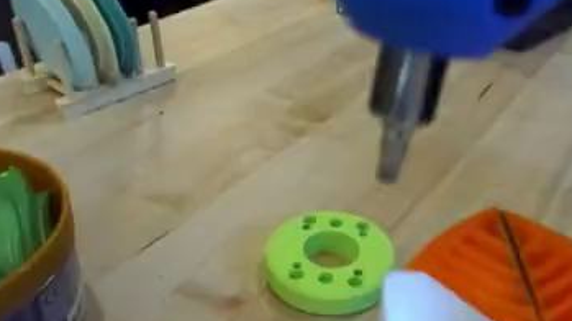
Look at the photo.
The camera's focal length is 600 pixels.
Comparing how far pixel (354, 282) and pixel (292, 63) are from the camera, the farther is pixel (292, 63).
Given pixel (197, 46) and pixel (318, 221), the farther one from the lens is pixel (197, 46).
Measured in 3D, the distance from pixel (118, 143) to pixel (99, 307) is 20.0 centimeters.
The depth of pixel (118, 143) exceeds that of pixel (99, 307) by 16.7 centimeters.
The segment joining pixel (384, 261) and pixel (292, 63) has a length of 37.0 centimeters.
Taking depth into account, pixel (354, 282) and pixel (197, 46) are 44.5 centimeters apart.
